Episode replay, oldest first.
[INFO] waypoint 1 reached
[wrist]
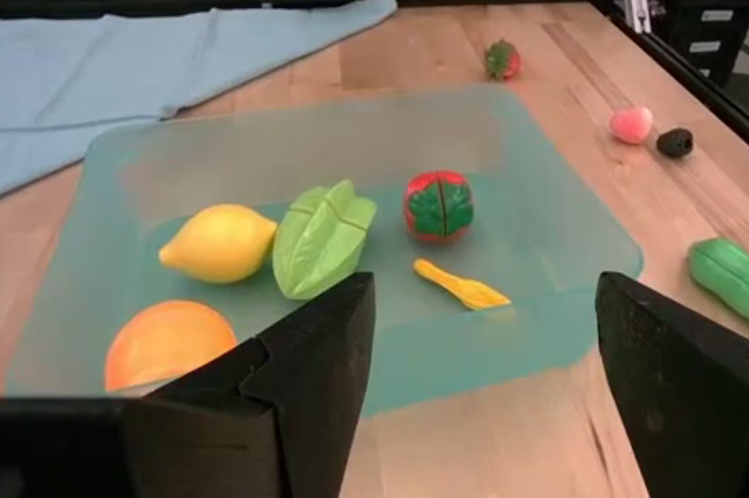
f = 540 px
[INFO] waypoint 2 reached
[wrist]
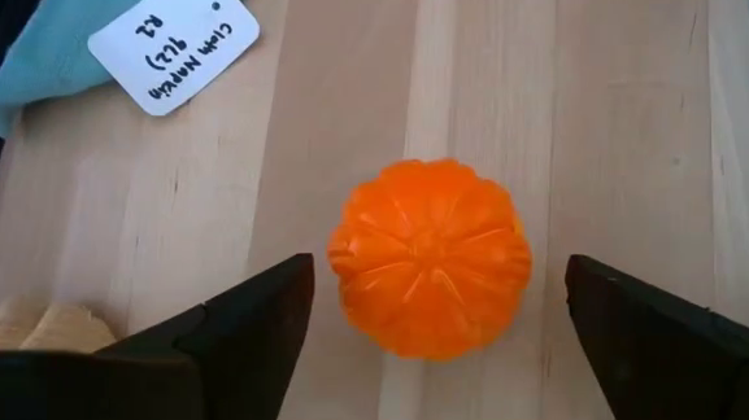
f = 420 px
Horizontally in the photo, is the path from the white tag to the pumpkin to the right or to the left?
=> right
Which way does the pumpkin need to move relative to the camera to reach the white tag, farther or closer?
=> farther
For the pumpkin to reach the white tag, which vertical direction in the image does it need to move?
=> up
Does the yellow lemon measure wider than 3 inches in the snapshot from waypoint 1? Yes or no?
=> no
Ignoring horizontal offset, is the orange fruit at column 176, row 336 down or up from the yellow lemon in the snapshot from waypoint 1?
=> down
